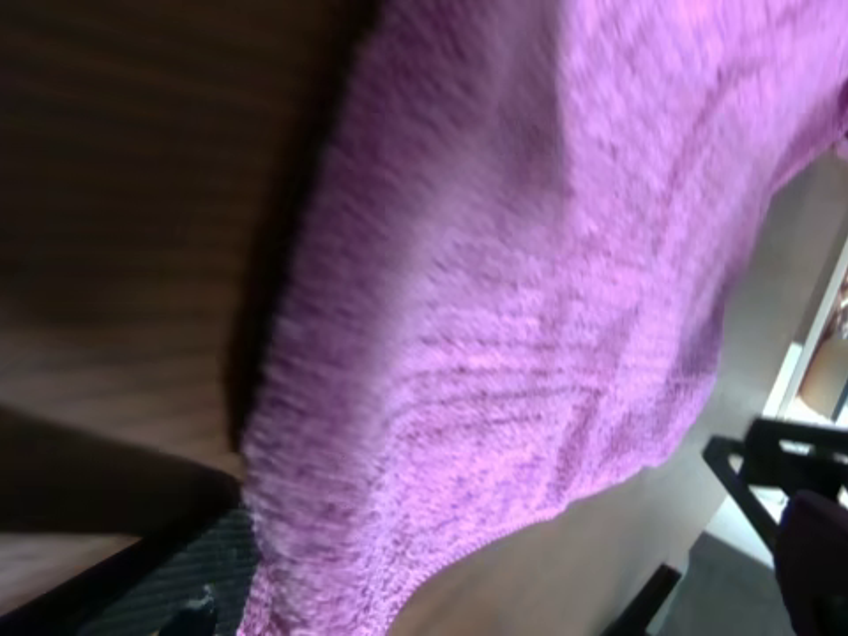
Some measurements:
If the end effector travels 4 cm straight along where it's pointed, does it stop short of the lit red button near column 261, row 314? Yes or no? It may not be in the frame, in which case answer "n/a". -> n/a
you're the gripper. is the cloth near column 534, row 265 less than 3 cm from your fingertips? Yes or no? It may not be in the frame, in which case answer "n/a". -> No
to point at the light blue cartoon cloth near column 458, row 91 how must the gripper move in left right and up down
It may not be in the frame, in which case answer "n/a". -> n/a
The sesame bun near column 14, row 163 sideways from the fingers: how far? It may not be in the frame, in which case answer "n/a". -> n/a
